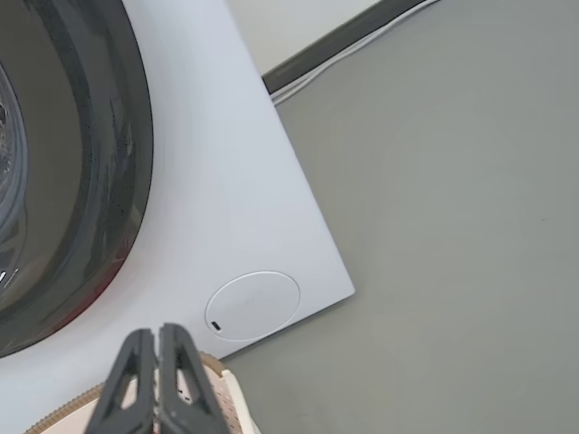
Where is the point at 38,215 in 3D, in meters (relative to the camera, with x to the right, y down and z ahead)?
(-0.203, -0.003, 0.372)

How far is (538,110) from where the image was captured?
0.733 m

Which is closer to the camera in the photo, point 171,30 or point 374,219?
point 171,30

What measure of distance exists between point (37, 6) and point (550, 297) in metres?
0.524

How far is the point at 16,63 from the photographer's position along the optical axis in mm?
300

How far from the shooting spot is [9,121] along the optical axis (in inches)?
13.33

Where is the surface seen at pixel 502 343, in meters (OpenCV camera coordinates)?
(0.200, 0.124, 0.532)

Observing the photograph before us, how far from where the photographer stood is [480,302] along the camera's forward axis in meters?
0.571

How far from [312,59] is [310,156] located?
217mm

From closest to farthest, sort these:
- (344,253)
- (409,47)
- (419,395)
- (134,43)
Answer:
(134,43) → (419,395) → (344,253) → (409,47)

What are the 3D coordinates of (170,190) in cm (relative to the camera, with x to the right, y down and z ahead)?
(-10.3, -2.4, 43.2)

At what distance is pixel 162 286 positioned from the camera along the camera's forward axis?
19.51 inches

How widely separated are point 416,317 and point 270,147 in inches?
10.48

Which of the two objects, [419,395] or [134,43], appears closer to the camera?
[134,43]

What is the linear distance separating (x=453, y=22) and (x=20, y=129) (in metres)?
0.778

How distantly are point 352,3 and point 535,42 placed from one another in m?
0.276

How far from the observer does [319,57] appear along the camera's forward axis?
95.0 centimetres

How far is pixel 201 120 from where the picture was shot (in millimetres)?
405

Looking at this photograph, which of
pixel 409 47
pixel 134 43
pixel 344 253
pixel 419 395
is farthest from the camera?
pixel 409 47

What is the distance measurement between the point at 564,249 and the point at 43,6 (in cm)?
54.0

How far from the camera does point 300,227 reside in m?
0.510

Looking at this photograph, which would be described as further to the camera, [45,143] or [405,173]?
[405,173]

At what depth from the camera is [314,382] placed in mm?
566
